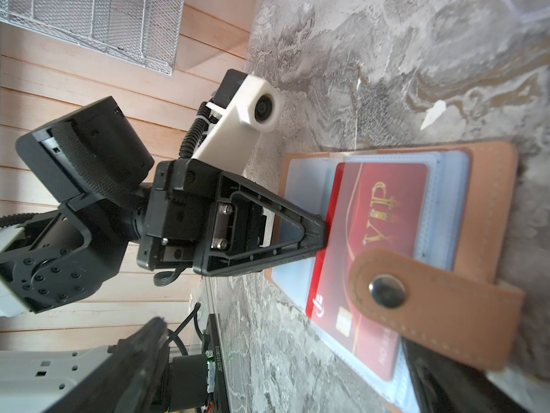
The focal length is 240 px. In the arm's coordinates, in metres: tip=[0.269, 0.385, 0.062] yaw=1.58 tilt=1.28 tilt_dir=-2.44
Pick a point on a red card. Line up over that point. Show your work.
Red card: at (379, 218)
Going straight down, the gripper lands at: (366, 326)
Error right in the image ≈ 0.016 m
Error up in the image ≈ 0.043 m
Image right, in the arm's axes = (cos(yaw), sin(yaw)) = (cos(1.58), sin(1.58)) = (-0.009, 1.000)
Image up, in the arm's axes = (-sin(yaw), cos(yaw)) = (-1.000, -0.009)
Move = error right · image right + error up · image up = 0.016 · (-0.009, 1.000) + 0.043 · (-1.000, -0.009) = (-0.043, 0.016) m
Target = tip + move = (0.269, 0.385) + (-0.043, 0.016) = (0.226, 0.401) m
Length of the move = √((-0.043)² + 0.016²) = 0.046 m
Lined up before the move (within 0.02 m)? 0.046 ≥ 0.02, so no
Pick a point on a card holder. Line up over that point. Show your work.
Card holder: at (487, 202)
Going straight down, the gripper lands at: (366, 326)
Error right in the image ≈ 0.056 m
Error up in the image ≈ 0.039 m
Image right, in the arm's axes = (cos(yaw), sin(yaw)) = (cos(1.58), sin(1.58)) = (-0.009, 1.000)
Image up, in the arm's axes = (-sin(yaw), cos(yaw)) = (-1.000, -0.009)
Move = error right · image right + error up · image up = 0.056 · (-0.009, 1.000) + 0.039 · (-1.000, -0.009) = (-0.040, 0.056) m
Target = tip + move = (0.269, 0.385) + (-0.040, 0.056) = (0.229, 0.441) m
Length of the move = √((-0.040)² + 0.056²) = 0.069 m
Lined up before the move (within 0.02 m)? 0.069 ≥ 0.02, so no
